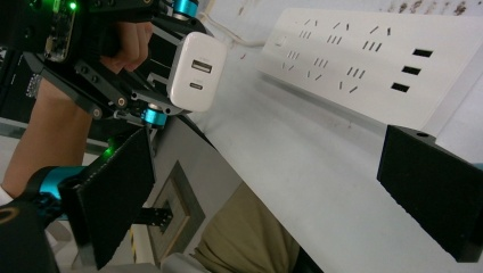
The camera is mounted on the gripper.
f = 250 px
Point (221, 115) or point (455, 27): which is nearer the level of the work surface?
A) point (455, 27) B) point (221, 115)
B) point (221, 115)
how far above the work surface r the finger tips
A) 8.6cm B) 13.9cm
B) 13.9cm
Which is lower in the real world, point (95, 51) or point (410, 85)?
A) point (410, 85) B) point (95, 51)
A) point (410, 85)
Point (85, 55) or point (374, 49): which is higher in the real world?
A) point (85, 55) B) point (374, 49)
A) point (85, 55)
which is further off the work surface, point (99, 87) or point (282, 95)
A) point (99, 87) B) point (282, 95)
A) point (99, 87)
